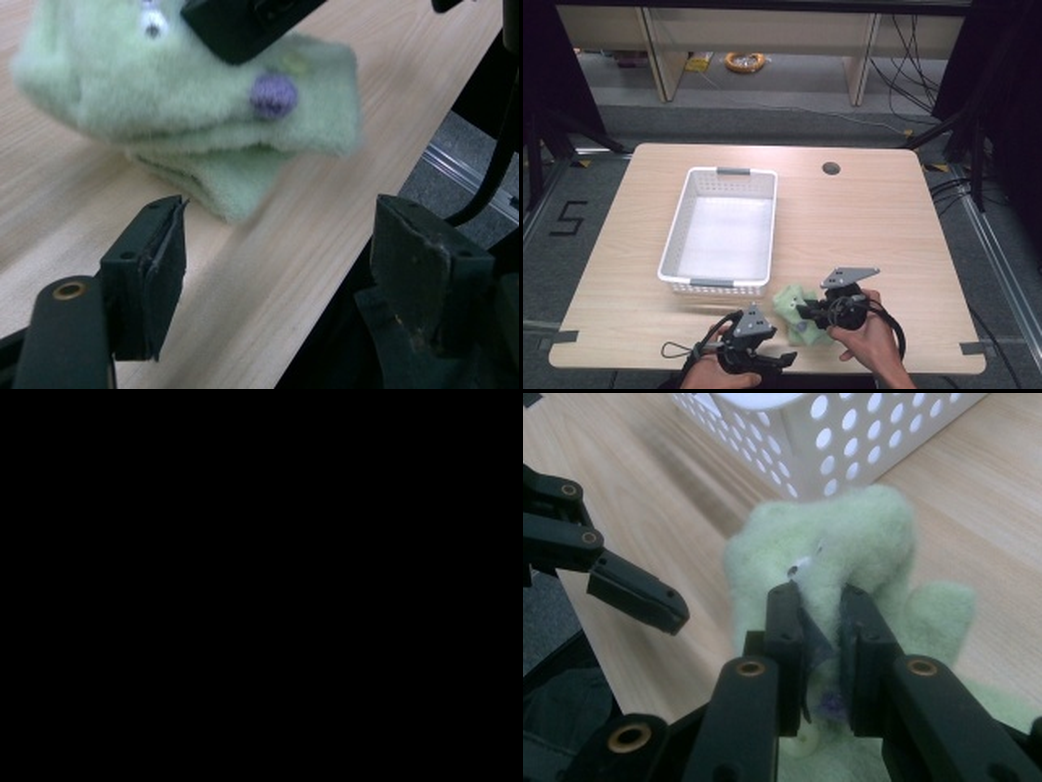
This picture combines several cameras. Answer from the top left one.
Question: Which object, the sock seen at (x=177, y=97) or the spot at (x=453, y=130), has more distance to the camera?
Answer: Between the sock seen at (x=177, y=97) and the spot at (x=453, y=130), the object deeper in the scene is the spot at (x=453, y=130).

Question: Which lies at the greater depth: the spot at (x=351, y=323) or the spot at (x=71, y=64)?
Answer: Measured from the camera, the farther of the spot at (x=351, y=323) and the spot at (x=71, y=64) is the spot at (x=351, y=323).

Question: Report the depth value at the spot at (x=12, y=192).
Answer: The distance between the lens and the spot at (x=12, y=192) is 134mm.

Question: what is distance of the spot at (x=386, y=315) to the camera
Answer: From where the picture was taken, the spot at (x=386, y=315) is about 233mm away.

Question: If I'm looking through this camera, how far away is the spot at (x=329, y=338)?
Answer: The spot at (x=329, y=338) is at a depth of 224mm.

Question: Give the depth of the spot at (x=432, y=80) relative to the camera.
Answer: The estimated depth of the spot at (x=432, y=80) from the camera is 240mm.

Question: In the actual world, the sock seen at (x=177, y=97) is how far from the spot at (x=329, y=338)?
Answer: distance from the sock seen at (x=177, y=97) to the spot at (x=329, y=338) is roughly 183mm

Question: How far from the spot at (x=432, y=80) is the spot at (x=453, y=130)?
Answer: Going straight from the spot at (x=453, y=130) to the spot at (x=432, y=80) covers 949mm.

